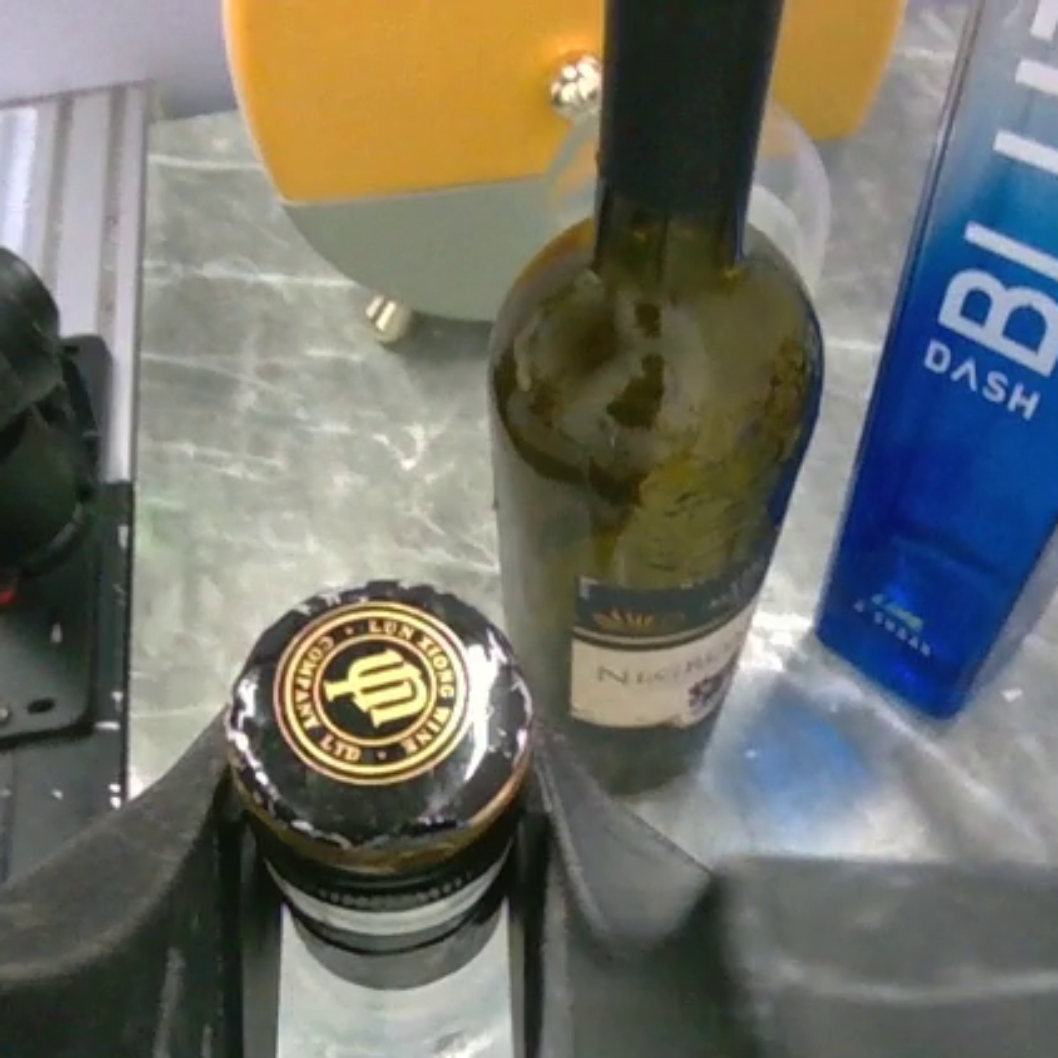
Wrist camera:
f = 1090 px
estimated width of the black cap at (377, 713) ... 2.8 cm
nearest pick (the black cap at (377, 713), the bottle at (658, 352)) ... the black cap
